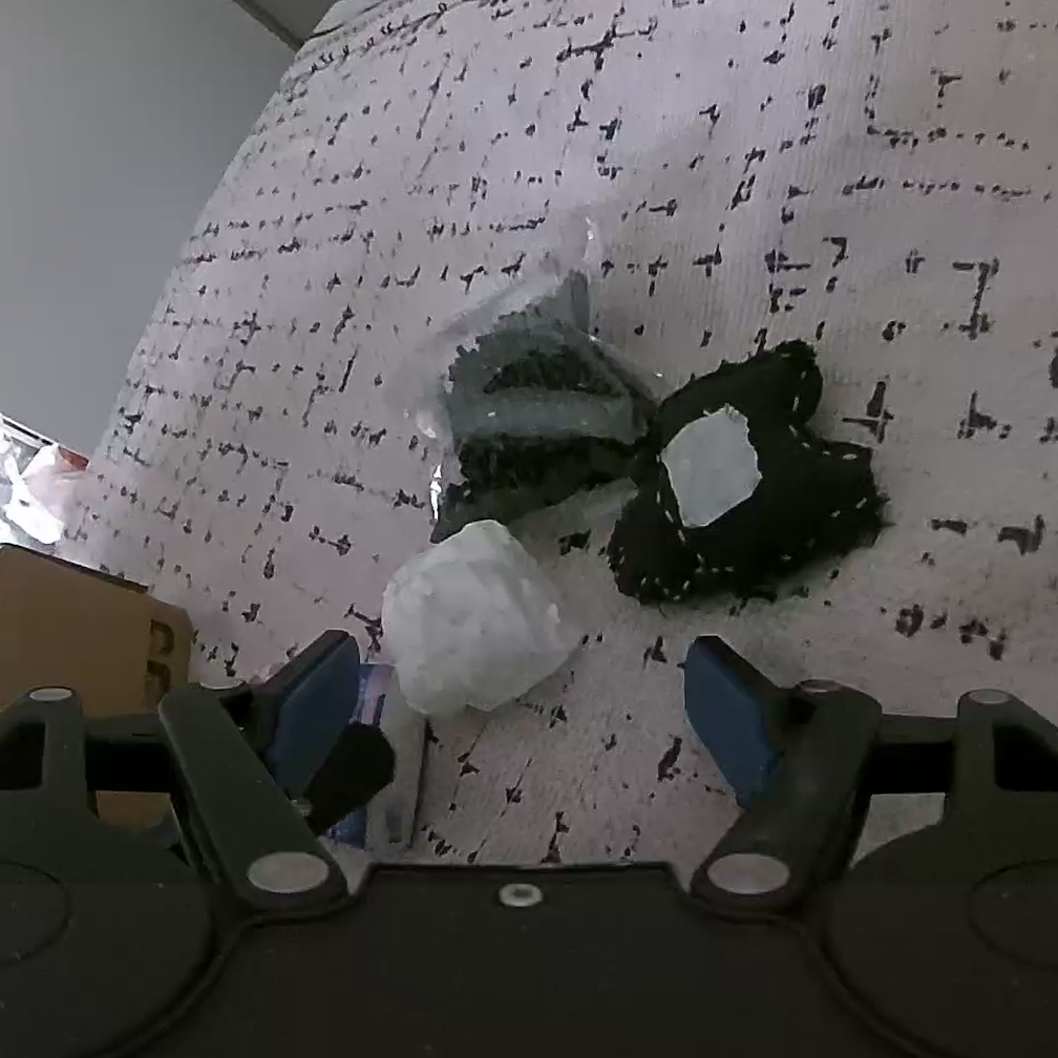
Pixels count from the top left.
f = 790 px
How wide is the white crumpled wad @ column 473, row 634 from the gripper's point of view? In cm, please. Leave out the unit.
4.4
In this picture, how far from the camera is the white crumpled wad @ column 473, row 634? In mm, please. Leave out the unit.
179
